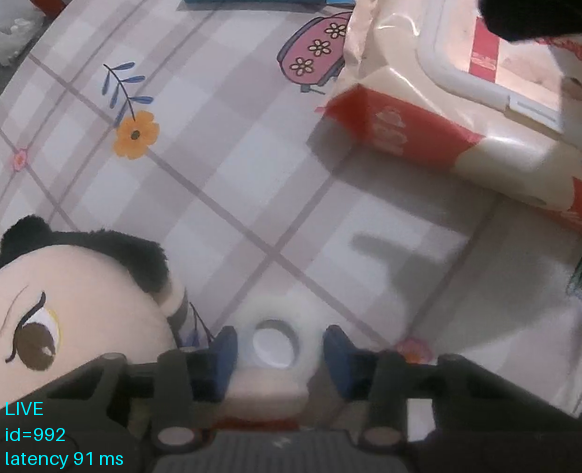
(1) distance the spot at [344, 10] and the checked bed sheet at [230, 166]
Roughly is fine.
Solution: 13 centimeters.
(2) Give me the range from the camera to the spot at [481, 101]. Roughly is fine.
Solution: 13 centimeters.
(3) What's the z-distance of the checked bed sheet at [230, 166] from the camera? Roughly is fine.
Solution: 20 centimeters.
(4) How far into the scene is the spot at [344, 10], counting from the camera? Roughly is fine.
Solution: 20 centimeters.
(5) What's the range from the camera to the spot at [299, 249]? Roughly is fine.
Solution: 18 centimeters.
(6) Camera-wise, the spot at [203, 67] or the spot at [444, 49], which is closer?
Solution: The spot at [444, 49].
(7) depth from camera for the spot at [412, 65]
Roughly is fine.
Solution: 13 centimeters.
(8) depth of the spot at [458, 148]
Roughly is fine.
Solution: 14 centimeters.
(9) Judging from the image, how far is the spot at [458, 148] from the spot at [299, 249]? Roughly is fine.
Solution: 9 centimeters.
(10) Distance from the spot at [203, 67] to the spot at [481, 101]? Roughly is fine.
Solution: 17 centimeters.
